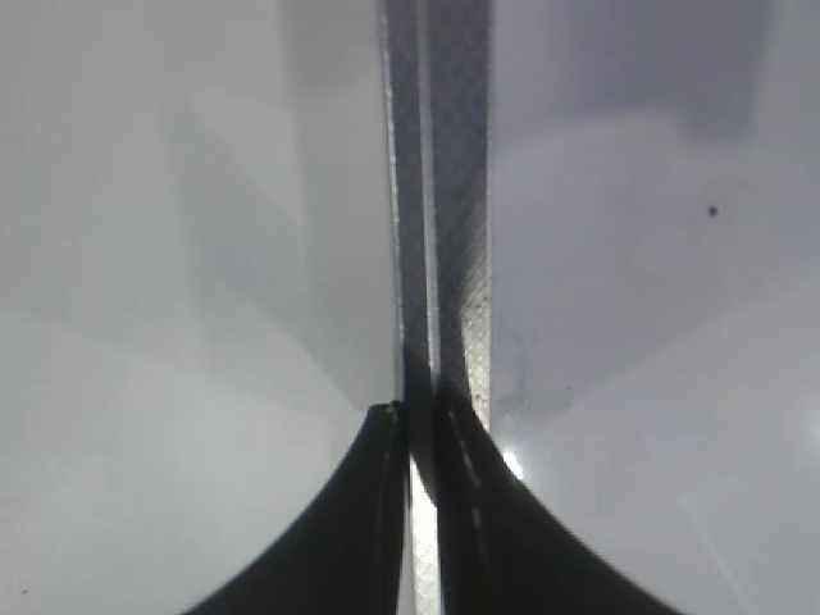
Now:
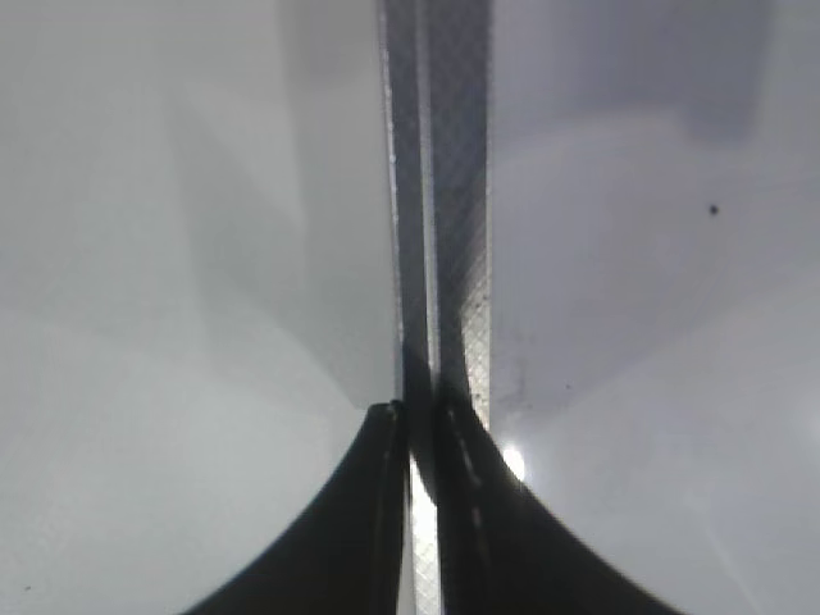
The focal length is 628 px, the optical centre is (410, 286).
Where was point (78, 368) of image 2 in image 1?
[75, 368]
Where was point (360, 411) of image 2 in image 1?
[359, 412]
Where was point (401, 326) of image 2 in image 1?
[401, 326]
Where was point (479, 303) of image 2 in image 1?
[480, 303]
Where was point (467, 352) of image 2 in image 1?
[467, 353]
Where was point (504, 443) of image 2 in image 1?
[504, 444]
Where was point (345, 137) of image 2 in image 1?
[343, 137]
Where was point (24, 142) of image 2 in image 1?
[22, 141]
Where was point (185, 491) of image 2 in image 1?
[182, 493]
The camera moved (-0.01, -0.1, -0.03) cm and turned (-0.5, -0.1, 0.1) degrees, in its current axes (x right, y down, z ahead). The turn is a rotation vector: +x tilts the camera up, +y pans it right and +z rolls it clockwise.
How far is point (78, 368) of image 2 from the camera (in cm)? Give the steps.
Same point in image 1: (75, 368)
Lens distortion: small
With the camera's turn undone = (75, 368) rotated by (0.5, 0.1, -0.1) degrees = (77, 363)
Disparity in y = 363 − 368 = -5 px, too small to triangulate
Depth ≈ 11.7 cm
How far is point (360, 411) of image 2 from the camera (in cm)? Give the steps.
Same point in image 1: (359, 412)
Lens distortion: small
With the camera's turn undone = (359, 412) rotated by (0.5, 0.1, -0.1) degrees = (360, 406)
Disparity in y = 406 − 411 = -5 px, too small to triangulate
Depth ≈ 12.3 cm
